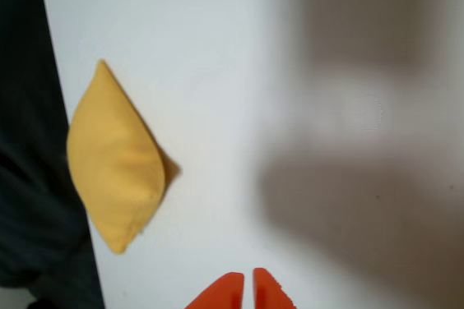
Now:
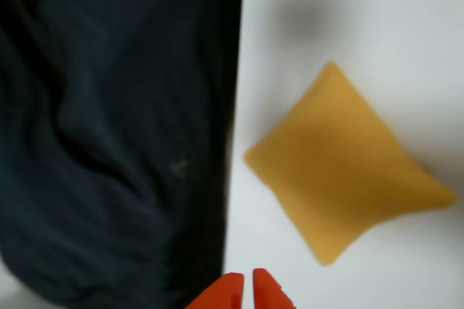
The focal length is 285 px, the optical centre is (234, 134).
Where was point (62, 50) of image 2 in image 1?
out of view
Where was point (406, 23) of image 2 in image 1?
[142, 20]
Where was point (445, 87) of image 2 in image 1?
[186, 93]
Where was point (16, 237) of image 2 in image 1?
out of view
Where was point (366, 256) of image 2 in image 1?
[172, 277]
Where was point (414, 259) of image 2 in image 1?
[205, 284]
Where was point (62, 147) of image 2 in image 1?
out of view
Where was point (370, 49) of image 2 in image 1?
[125, 49]
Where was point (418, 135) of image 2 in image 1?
[178, 146]
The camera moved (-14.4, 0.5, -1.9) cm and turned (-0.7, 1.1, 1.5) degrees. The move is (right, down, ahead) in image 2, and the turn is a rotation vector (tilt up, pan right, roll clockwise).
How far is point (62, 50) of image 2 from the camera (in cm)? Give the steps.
Same point in image 1: out of view, so can't triangulate
Depth ≈ 34.6 cm
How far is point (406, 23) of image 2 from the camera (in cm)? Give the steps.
Same point in image 1: (142, 20)
Lens distortion: small
With the camera's turn undone = (142, 20) rotated by (0.7, -1.1, -1.5) degrees = (132, 18)
Parallax in x = 132 − 406 = -274 px
Pixels from centre = 132 − 234 = -102 px
Depth = (focal length × move right − pixels from centre × move ahead) ÷ parallax = (285 × (-14.4) − (-102) × (-1.9)) ÷ (-274) = (-4104 − 193.8) ÷ (-274) = -4297.8 ÷ (-274) = 15.7 cm
